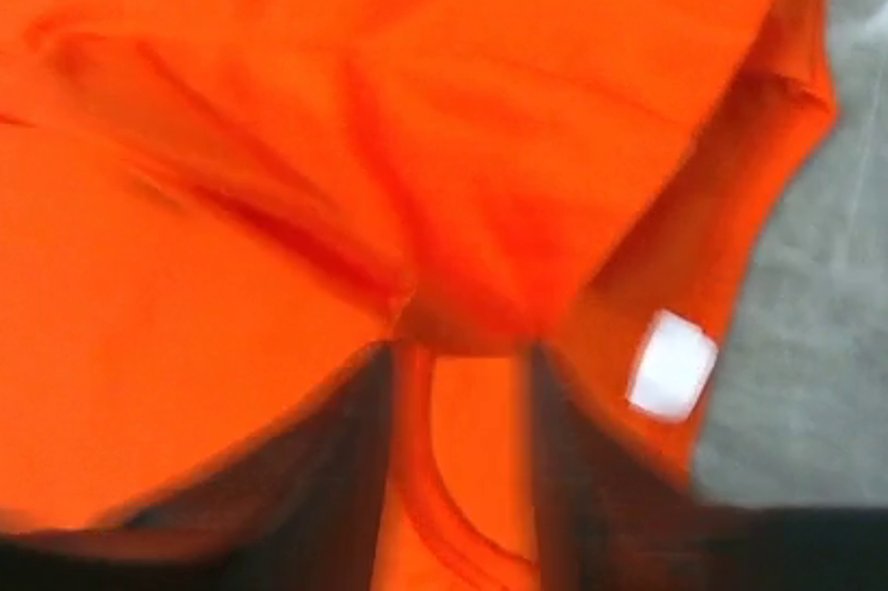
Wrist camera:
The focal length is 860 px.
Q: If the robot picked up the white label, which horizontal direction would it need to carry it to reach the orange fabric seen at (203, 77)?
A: left
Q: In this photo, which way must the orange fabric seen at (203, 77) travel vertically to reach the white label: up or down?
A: down
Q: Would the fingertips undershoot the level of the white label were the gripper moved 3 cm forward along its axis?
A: Yes
